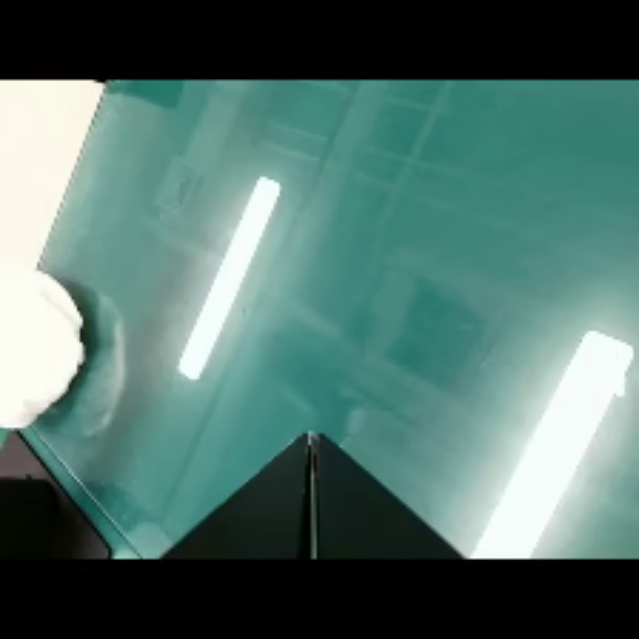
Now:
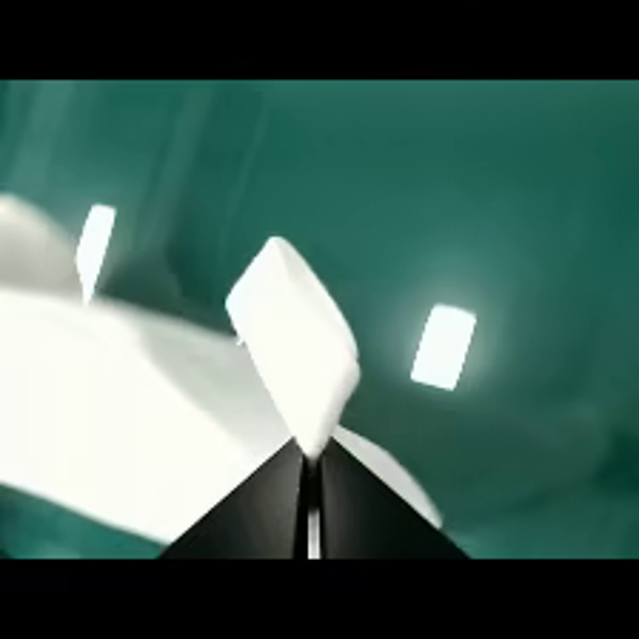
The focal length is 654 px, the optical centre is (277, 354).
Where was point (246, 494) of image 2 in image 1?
on the gripper
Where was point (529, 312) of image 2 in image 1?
out of view
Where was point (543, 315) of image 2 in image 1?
out of view
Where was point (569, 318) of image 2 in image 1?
out of view
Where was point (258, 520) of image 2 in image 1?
on the gripper
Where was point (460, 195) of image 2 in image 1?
out of view
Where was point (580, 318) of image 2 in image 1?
out of view
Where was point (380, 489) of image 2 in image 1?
on the gripper
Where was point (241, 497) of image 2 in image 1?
on the gripper
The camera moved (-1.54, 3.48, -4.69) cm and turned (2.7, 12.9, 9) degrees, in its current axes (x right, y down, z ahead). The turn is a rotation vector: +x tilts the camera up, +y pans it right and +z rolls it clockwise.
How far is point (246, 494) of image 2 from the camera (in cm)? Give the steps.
Match in image 1: it moves with the camera, so can't triangulate
Depth ≈ 12.8 cm
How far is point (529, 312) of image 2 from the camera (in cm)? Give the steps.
Match in image 1: out of view, so can't triangulate
Depth ≈ 41.8 cm
